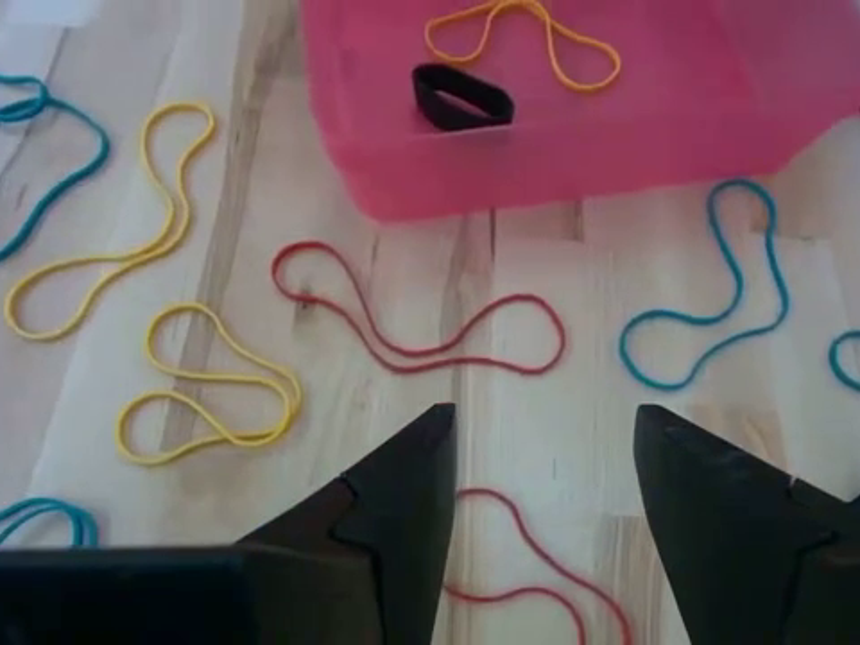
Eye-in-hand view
Operator: Fingertips to the pink bin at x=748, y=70: how far?
Robot: Measured from the fingertips, the pink bin is 0.313 meters away.
